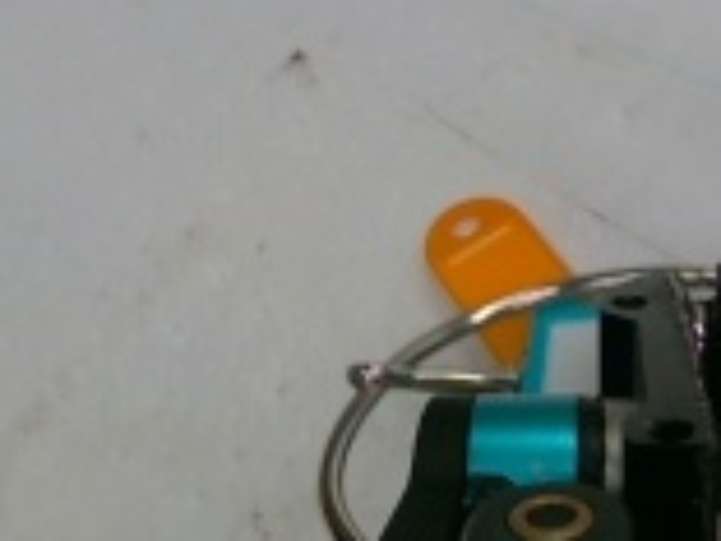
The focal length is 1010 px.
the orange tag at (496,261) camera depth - 199 mm
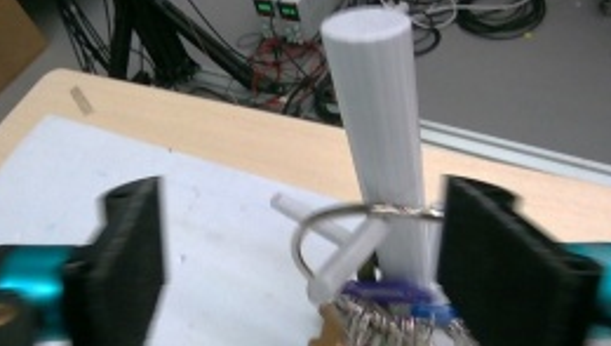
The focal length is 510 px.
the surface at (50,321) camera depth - 69 mm
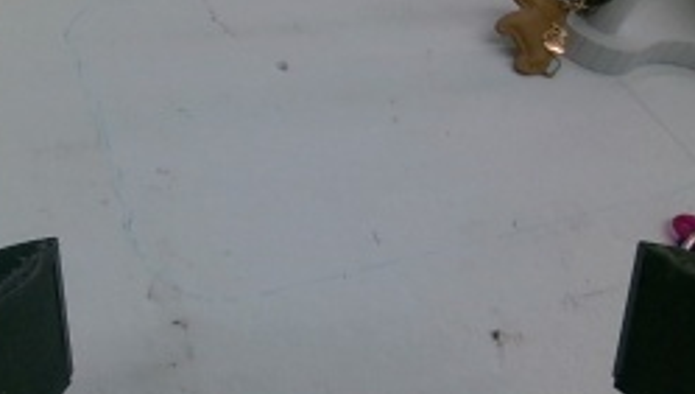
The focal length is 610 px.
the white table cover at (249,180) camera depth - 242 mm
